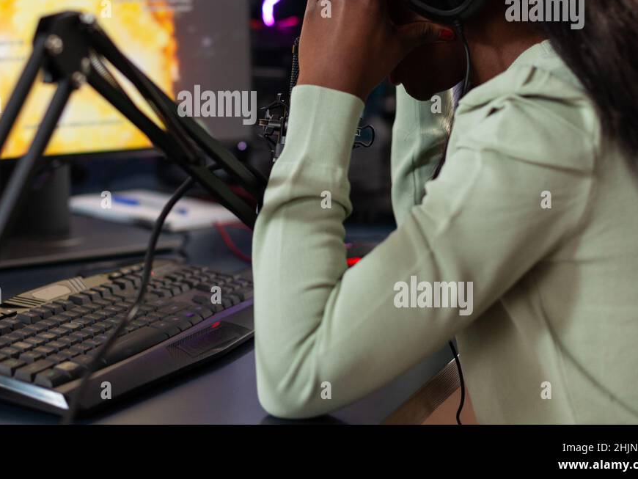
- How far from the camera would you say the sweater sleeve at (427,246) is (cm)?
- That's 128.2 centimetres.
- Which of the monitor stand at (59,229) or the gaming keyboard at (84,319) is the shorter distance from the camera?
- the gaming keyboard
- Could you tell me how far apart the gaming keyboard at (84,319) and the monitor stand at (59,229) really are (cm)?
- They're about 46.5 centimetres apart.
